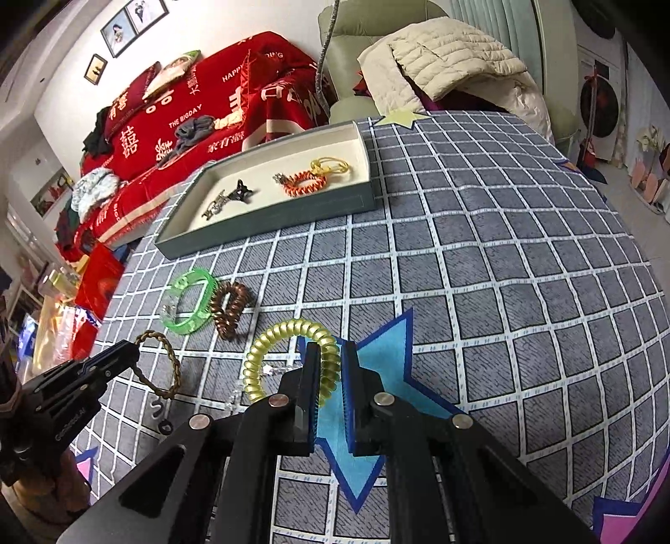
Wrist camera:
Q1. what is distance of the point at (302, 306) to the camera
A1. 8.2 in

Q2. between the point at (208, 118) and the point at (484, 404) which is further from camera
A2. the point at (208, 118)

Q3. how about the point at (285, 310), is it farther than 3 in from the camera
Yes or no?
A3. yes

